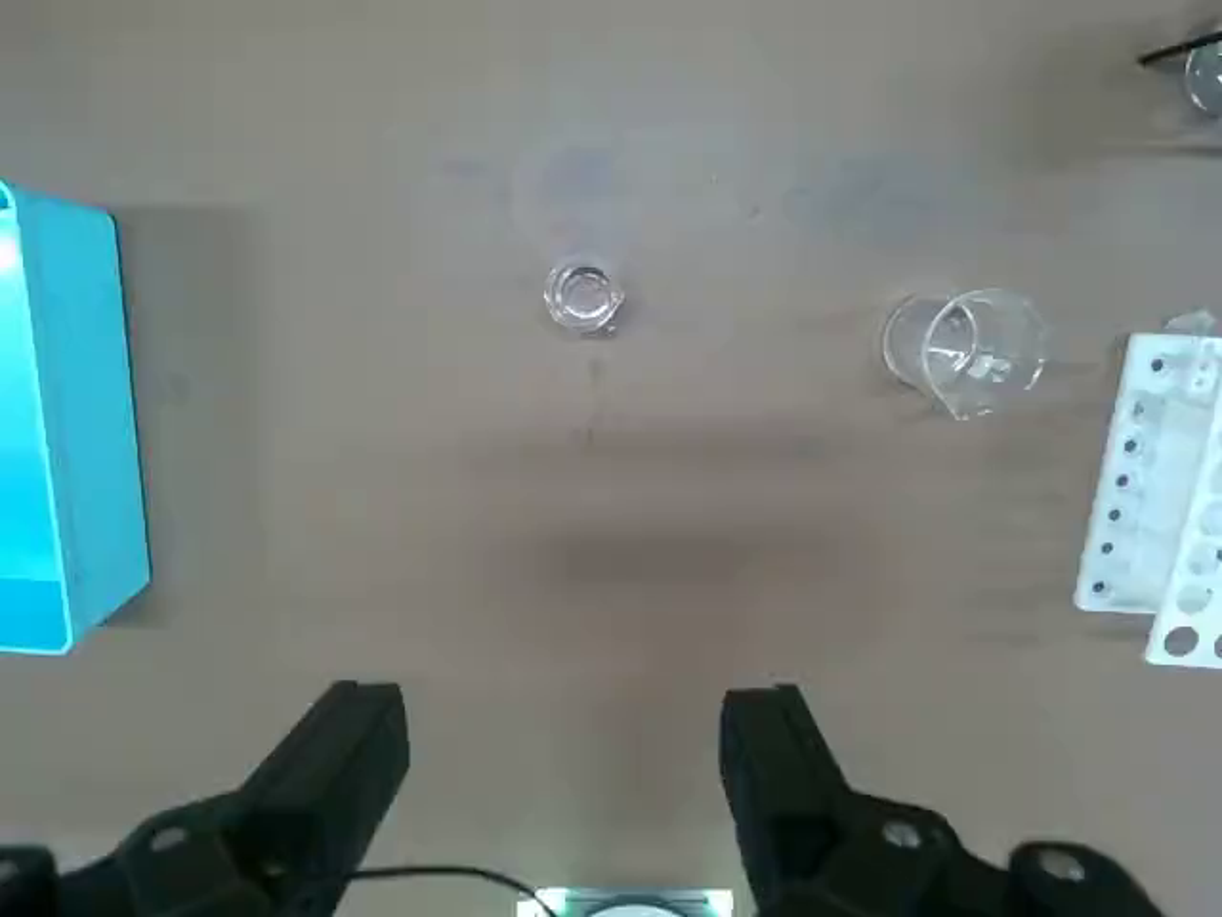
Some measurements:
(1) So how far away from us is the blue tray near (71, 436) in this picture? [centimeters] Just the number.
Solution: 52.4
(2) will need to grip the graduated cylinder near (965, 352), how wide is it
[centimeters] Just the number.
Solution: 12.1
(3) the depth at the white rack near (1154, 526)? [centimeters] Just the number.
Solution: 55.1
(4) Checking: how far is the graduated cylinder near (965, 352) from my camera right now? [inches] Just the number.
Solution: 21.7
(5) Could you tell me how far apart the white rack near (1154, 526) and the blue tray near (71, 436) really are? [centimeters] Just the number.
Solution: 79.8
